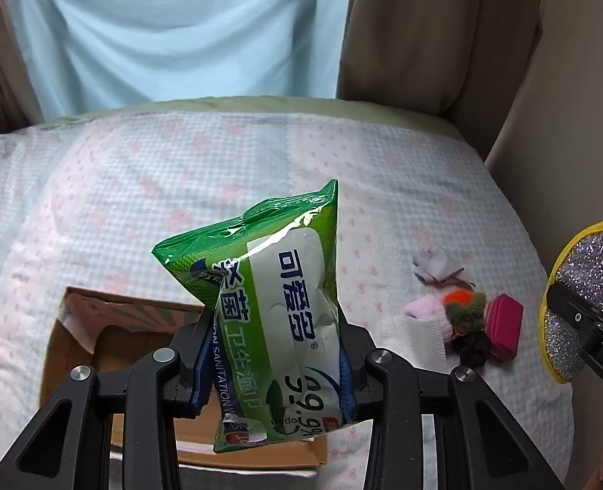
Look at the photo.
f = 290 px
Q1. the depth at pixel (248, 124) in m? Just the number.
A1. 0.637

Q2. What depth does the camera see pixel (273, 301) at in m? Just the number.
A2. 0.082

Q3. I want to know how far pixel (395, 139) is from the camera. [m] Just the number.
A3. 0.656

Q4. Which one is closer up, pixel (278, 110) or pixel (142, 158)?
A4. pixel (142, 158)

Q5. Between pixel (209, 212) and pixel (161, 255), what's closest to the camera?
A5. pixel (161, 255)

